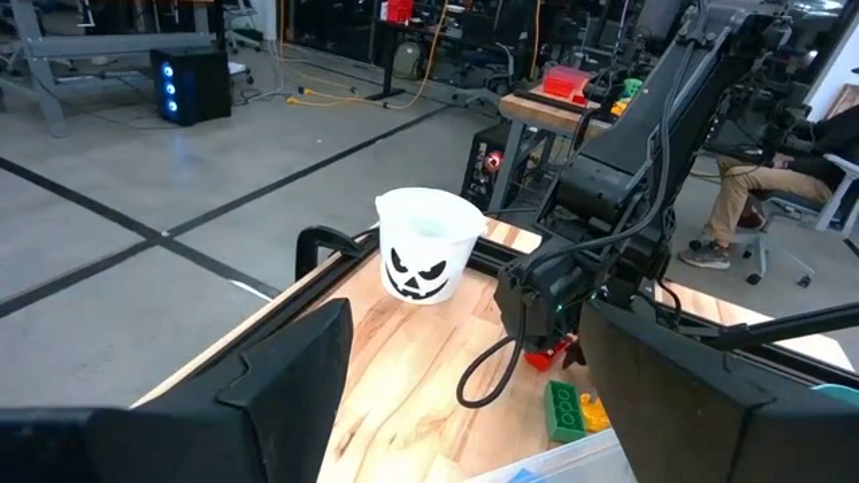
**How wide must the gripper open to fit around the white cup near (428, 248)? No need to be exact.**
5 in

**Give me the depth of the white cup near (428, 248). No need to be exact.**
22 in

